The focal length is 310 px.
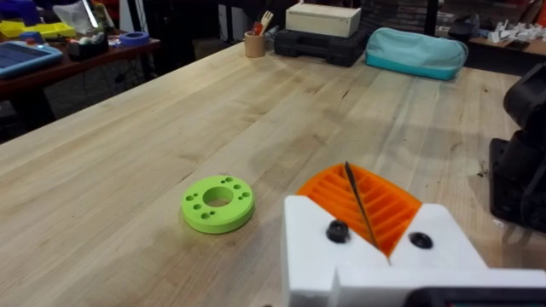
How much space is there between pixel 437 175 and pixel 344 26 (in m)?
0.556

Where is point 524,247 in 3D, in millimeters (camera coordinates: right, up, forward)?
(300, -108, 367)

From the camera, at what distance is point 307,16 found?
2.926ft

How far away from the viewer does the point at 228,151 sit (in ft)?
1.701

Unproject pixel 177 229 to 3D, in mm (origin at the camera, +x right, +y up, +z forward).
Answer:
(-113, -89, 378)

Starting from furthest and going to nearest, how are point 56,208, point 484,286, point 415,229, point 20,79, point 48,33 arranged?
1. point 48,33
2. point 20,79
3. point 56,208
4. point 415,229
5. point 484,286

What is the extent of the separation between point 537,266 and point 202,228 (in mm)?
381

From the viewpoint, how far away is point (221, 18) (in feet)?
7.789

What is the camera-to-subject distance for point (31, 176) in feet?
1.500

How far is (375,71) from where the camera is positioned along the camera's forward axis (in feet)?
2.733

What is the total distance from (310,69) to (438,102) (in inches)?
12.74

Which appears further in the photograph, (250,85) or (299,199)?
(250,85)

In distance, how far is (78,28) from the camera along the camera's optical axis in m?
1.423

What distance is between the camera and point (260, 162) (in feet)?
1.625

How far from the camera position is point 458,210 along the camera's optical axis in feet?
1.364

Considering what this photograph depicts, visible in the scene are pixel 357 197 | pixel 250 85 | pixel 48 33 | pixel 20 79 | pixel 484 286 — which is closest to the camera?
pixel 484 286

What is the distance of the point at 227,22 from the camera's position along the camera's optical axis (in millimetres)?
2344

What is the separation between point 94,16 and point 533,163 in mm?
1669

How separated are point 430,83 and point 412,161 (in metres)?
0.371

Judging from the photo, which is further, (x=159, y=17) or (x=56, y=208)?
(x=159, y=17)

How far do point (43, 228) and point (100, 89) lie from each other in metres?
2.370

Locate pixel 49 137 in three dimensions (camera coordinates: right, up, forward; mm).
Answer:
(-389, 33, 545)

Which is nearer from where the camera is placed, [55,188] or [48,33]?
[55,188]
